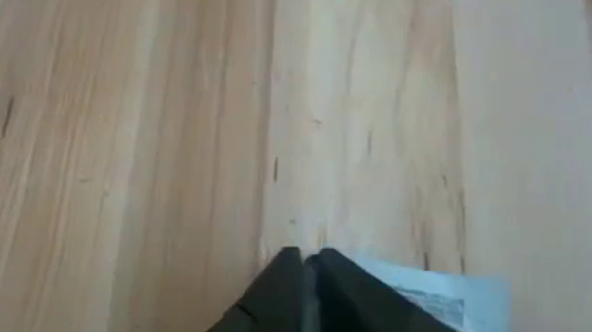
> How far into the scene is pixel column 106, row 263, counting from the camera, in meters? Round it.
0.10 m
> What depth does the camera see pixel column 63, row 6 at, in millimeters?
113 mm
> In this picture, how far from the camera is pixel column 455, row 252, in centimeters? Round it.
11 cm
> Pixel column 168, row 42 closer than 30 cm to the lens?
yes
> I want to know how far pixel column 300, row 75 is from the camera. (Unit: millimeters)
119 mm
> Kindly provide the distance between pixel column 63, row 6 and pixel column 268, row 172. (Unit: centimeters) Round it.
7 cm
